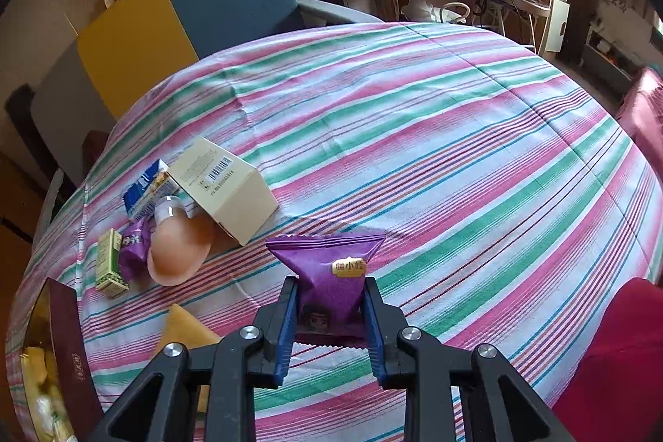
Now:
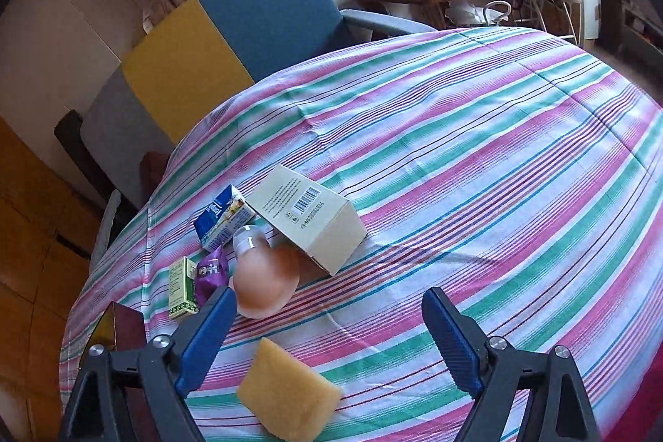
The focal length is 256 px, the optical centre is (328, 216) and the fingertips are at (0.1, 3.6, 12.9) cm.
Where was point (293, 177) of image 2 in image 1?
[211, 149]
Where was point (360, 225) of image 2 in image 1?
[271, 196]
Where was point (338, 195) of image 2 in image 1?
[251, 166]
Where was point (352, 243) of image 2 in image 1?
[262, 214]
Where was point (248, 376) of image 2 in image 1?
[161, 343]
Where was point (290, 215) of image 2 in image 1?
[203, 183]
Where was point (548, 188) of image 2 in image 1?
[469, 170]
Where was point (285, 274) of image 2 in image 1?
[197, 243]
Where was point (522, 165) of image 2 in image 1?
[443, 147]
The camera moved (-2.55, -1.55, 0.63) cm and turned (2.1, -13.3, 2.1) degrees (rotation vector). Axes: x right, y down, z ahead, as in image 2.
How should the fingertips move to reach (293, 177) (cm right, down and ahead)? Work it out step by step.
Same point in image 1: (211, 149)
Lens distortion: too large to triangulate
Estimated depth ≈ 22.1 cm
Right of the camera = (x - centre x) · depth / focal length = (293 - 328) · 22.1 / 256 = -3.0 cm
Down from the camera = (y - centre y) · depth / focal length = (177 - 216) · 22.1 / 256 = -3.4 cm
Offset = (right, down, depth) - fingertips = (-3.0, -3.4, 22.1) - (0.1, 3.6, 12.9) = (-3.1, -7.0, 9.2) cm
Would closing now pinch that exact spot? no
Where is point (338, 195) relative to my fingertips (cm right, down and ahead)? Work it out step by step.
Same point in image 1: (251, 166)
Lens distortion: too large to triangulate
Estimated depth ≈ 18.9 cm
Right of the camera = (x - centre x) · depth / focal length = (338 - 328) · 18.9 / 256 = 0.7 cm
Down from the camera = (y - centre y) · depth / focal length = (195 - 216) · 18.9 / 256 = -1.6 cm
Offset = (right, down, depth) - fingertips = (0.7, -1.6, 18.9) - (0.1, 3.6, 12.9) = (0.6, -5.2, 6.0) cm
Would closing now pinch that exact spot? no
